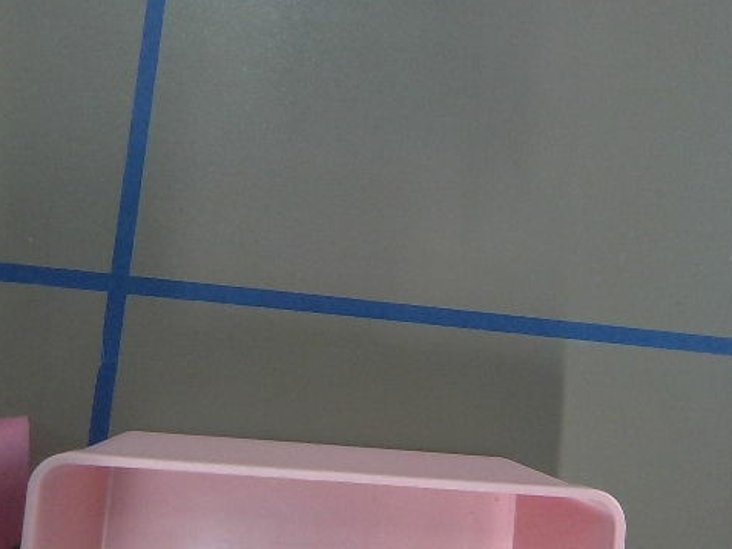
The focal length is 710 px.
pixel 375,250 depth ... 40.5 cm.
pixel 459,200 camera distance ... 41.2 cm.
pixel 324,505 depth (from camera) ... 39.5 cm.
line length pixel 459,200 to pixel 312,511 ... 19.4 cm.
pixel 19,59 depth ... 37.9 cm.
